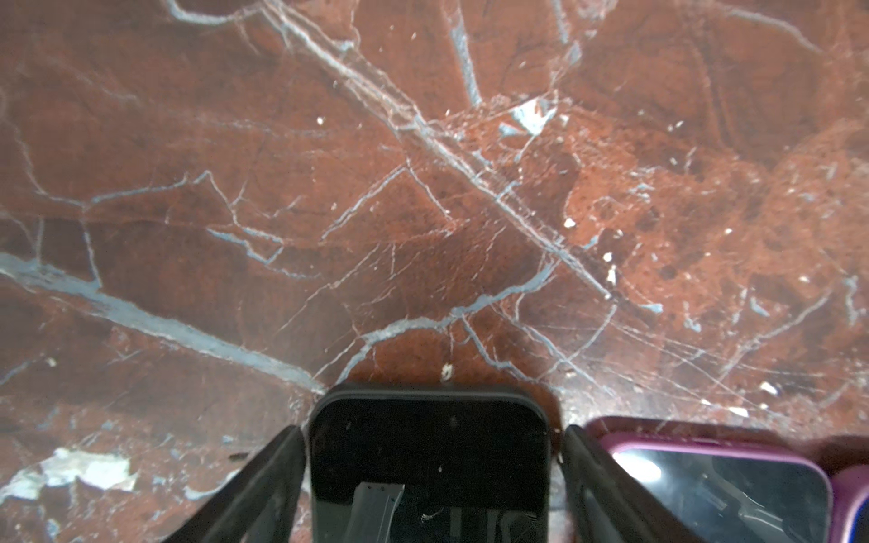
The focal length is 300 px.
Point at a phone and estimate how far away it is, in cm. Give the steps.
Position in the image: (430, 462)
Endpoints: (310, 463), (549, 463)
Apparent size = 549 - 310 = 239 px
Actual size ≈ 7.4 cm
Distance = focal length * actual size / apparent size = 300 * 7.4 / 239 = 9.3 cm
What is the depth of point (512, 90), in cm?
9.3
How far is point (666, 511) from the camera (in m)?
0.062
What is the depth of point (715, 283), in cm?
9.5
